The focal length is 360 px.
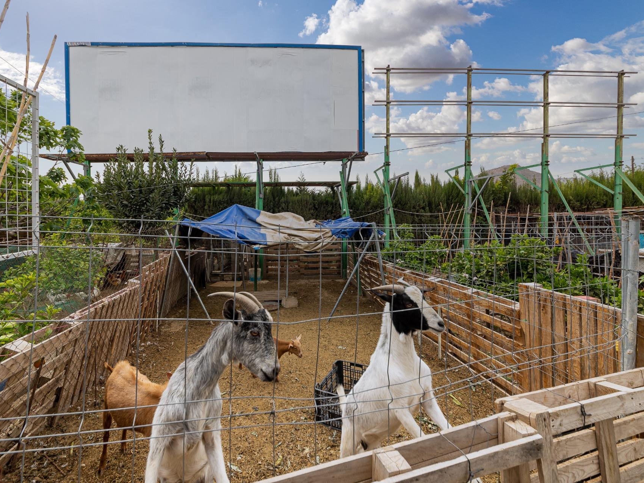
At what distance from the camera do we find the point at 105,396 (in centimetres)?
349

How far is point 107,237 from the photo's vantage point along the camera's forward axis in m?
8.66

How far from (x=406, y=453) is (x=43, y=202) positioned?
6.07m

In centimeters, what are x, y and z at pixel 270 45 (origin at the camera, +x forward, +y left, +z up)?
(1309, 186, 707)

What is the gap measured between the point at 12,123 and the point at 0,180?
76.4 inches

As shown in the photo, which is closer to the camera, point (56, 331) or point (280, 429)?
point (56, 331)

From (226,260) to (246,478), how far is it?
10866 millimetres

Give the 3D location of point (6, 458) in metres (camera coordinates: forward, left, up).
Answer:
(2.84, 2.51, -1.72)

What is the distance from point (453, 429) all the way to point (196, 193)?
592 inches

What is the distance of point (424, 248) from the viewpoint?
2.85 metres

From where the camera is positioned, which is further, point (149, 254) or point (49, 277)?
point (149, 254)

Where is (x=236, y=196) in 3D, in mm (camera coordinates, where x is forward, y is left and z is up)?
(15427, 3643, 1920)

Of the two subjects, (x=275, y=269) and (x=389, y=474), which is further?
(x=275, y=269)

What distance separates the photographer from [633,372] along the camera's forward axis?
7.95 ft

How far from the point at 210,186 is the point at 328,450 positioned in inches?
517

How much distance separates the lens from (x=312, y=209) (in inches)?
626

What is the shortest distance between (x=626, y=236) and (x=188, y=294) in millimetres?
3402

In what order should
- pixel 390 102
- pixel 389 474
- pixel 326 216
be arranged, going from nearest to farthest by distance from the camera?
1. pixel 389 474
2. pixel 390 102
3. pixel 326 216

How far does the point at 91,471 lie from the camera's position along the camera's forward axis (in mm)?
3275

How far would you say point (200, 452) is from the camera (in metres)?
2.64

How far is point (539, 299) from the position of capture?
157 inches

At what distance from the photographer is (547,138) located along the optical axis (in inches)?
540

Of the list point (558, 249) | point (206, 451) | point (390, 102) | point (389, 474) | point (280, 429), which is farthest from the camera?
point (390, 102)
